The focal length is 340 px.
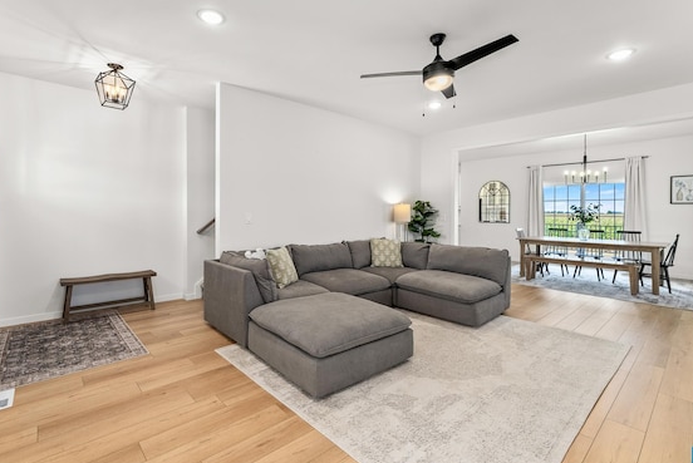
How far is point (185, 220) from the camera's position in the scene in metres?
4.87

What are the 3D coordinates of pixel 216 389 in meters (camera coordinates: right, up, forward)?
(-0.94, -1.14, 2.43)

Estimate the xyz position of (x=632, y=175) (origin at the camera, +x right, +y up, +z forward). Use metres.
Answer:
(6.06, 1.21, 7.56)

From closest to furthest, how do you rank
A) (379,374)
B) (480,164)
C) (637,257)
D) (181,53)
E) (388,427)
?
(388,427), (379,374), (181,53), (637,257), (480,164)

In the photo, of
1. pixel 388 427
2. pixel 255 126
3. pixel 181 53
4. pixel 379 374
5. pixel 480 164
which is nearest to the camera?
pixel 388 427

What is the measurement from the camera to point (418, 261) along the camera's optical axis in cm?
504

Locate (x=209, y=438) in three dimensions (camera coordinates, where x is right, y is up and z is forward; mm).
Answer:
(-782, -1173, 1907)

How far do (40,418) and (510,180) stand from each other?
9835 mm

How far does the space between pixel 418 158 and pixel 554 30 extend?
3.91 m

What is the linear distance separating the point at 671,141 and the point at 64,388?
10.2 meters

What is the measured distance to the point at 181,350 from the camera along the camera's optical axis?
3.07m

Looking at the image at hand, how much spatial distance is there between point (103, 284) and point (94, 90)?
2.44 metres

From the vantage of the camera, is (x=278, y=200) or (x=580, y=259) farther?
(x=580, y=259)

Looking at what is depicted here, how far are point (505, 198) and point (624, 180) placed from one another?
2.44m

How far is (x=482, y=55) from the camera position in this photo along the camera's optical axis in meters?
2.71

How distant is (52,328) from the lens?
11.7 feet

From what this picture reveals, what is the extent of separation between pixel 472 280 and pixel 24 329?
500cm

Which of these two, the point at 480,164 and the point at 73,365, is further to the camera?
the point at 480,164

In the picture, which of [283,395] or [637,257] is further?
[637,257]

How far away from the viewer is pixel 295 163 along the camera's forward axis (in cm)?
472

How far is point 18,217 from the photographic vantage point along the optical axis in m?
3.65

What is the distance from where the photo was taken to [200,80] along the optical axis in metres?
3.84

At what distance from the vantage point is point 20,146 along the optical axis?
364 cm
